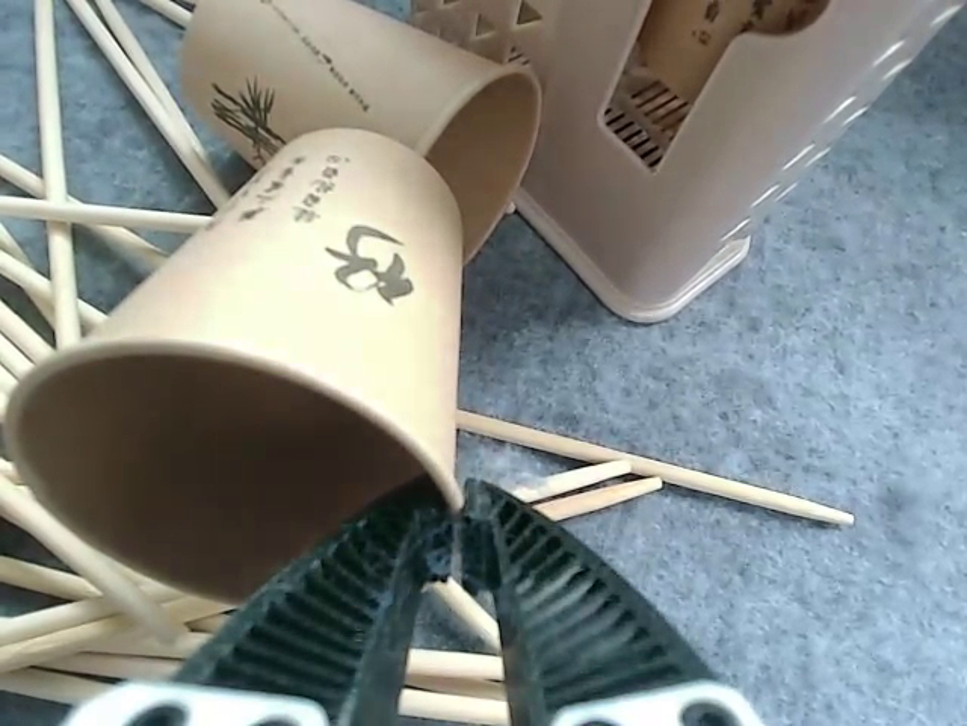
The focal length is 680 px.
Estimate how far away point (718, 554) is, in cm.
20.6
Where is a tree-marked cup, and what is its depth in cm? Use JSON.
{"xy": [378, 91], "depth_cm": 16.7}
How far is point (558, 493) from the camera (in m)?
0.20
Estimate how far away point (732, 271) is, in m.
0.25
